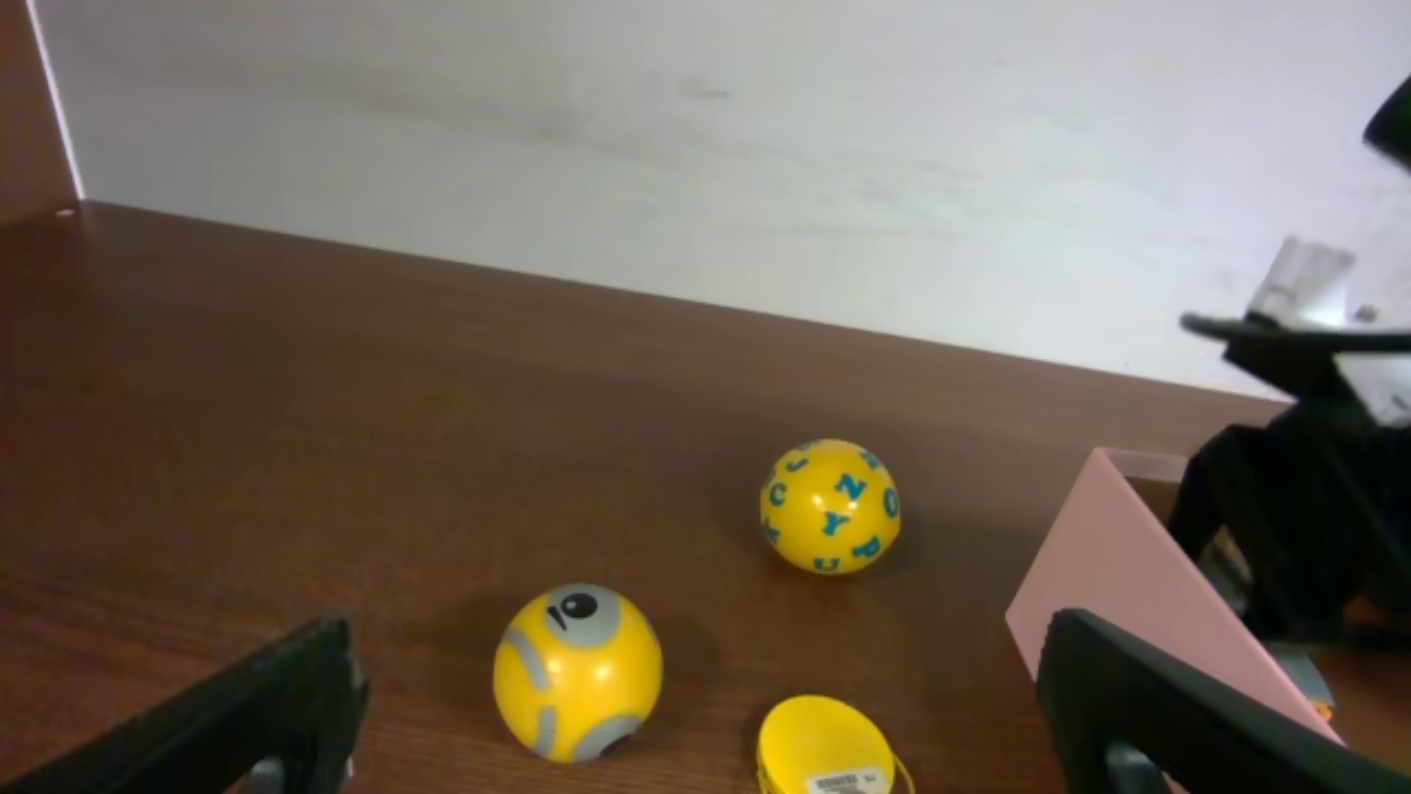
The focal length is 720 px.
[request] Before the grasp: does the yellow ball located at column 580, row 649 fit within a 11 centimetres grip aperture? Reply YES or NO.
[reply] YES
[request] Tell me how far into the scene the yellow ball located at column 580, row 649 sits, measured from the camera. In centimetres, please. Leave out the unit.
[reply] 22.7
